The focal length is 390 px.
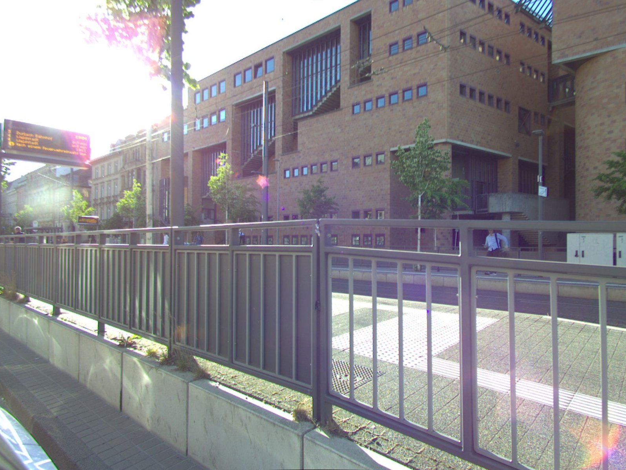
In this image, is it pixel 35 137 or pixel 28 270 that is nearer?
pixel 28 270

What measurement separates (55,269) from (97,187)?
7720 cm

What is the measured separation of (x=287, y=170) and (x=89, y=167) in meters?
29.2

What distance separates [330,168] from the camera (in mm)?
34563

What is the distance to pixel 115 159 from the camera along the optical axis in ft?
219

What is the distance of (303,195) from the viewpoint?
30977 mm

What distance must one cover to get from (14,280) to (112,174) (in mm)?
69277

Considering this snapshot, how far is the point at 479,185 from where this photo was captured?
3596cm

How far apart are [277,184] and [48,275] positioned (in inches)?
1361

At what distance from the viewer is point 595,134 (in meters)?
24.4

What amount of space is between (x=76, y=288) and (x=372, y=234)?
2802 cm

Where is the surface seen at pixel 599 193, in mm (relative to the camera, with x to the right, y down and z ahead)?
(15083, -2123, 20190)

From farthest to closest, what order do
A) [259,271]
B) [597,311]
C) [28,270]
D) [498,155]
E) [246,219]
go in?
[498,155], [259,271], [597,311], [28,270], [246,219]

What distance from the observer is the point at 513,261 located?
13.2m

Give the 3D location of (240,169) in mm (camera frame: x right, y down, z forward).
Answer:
(-8414, -7428, 45412)

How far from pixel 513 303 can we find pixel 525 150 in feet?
96.9

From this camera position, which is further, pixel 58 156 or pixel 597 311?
pixel 58 156

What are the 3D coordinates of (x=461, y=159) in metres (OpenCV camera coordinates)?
(13.32, -6.55, 34.56)

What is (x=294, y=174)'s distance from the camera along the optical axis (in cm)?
4046

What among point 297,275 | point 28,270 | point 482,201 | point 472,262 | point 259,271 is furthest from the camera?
point 482,201

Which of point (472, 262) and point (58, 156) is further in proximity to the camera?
point (472, 262)

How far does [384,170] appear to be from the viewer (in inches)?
1209

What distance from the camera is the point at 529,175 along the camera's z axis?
36146 millimetres
